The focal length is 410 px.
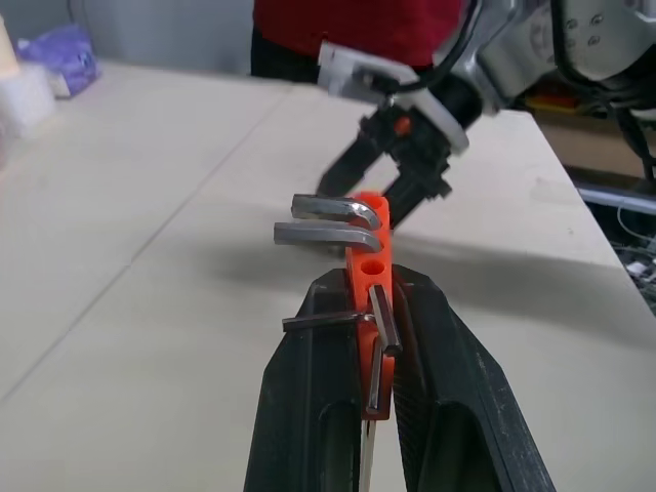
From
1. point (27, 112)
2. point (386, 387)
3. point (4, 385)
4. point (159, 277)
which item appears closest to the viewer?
point (386, 387)

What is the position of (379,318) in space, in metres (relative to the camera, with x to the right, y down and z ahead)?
(0.009, 0.012, 0.070)

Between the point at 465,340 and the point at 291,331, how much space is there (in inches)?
1.18

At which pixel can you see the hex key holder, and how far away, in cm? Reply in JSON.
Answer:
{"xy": [368, 308], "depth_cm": 7.4}

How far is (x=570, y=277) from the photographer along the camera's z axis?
1.066ft

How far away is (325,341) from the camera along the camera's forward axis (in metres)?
0.067

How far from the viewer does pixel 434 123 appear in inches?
9.75

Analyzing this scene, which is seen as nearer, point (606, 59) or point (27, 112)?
point (606, 59)

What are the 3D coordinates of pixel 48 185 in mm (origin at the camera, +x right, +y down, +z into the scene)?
(-263, -61, 375)

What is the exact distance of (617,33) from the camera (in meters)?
0.214

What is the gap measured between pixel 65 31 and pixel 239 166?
0.363 m

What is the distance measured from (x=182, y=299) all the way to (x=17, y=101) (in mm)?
336

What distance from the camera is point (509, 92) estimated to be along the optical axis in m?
0.251

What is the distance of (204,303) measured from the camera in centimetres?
27.1

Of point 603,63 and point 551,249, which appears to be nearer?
point 603,63

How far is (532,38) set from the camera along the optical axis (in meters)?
0.229

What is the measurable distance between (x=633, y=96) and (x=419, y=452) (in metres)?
0.270

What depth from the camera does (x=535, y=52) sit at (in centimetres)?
23.3
